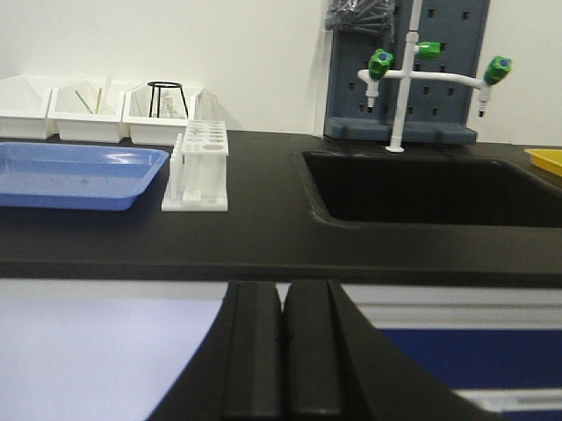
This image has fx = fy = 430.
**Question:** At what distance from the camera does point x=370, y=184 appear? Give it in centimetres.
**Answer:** roughly 107.3 centimetres

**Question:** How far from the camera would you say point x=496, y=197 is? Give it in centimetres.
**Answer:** roughly 104.8 centimetres

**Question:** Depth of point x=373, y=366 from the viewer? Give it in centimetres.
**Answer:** roughly 8.2 centimetres

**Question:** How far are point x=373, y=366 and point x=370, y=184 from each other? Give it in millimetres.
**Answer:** roughly 1012 millimetres

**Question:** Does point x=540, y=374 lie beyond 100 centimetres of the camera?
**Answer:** no

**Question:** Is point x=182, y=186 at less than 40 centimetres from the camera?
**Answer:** no

